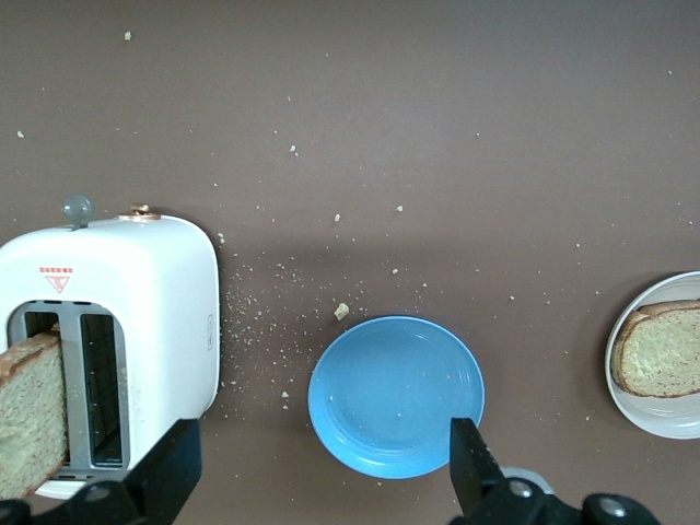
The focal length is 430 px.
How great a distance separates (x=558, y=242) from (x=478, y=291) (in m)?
0.103

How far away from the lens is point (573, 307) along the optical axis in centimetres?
48.4

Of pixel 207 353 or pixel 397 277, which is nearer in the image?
pixel 207 353

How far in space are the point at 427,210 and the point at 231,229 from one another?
0.215 metres

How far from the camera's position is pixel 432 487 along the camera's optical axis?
52.4 centimetres

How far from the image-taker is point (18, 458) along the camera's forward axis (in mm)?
295

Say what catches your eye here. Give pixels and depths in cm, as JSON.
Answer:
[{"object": "white toaster", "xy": [153, 294], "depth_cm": 32.3}]

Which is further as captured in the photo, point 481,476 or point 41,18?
point 41,18

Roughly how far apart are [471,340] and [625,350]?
0.547 feet

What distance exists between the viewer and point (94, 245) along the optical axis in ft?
1.013

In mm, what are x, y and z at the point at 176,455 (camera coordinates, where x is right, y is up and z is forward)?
(-55, -58, 129)

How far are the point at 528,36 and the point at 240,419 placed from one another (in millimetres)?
530

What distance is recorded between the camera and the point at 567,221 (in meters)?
0.465

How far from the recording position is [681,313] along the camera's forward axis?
46.4 centimetres

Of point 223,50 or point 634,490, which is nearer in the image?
point 223,50

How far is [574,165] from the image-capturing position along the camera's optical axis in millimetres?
454

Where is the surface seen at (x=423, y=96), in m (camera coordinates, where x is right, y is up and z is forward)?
(0.073, 0.178, 0.441)

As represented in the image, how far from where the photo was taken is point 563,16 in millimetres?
427
